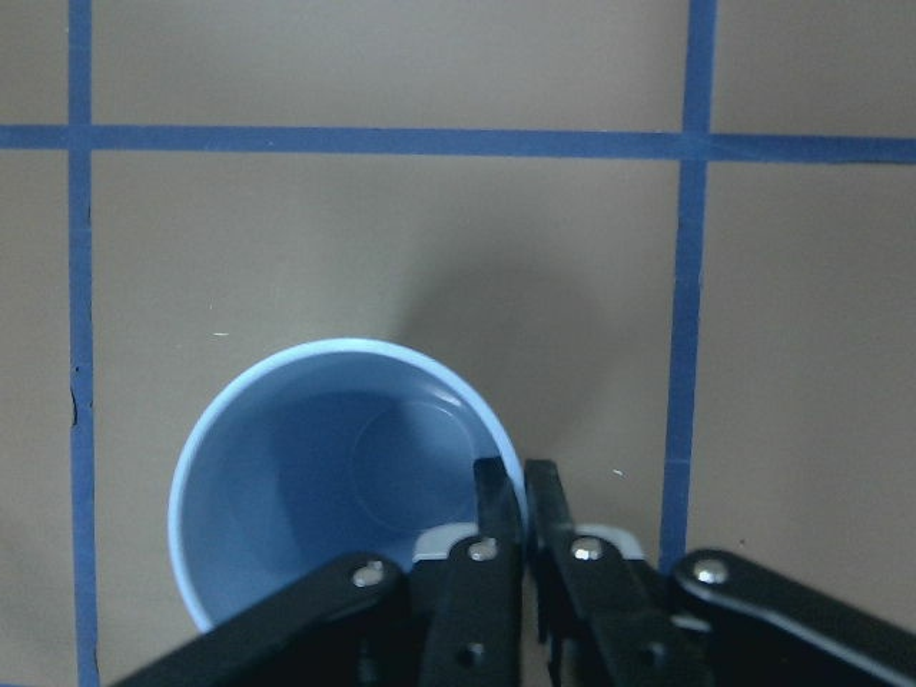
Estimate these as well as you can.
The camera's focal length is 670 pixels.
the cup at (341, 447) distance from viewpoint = 227 mm.
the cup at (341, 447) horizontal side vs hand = Left.
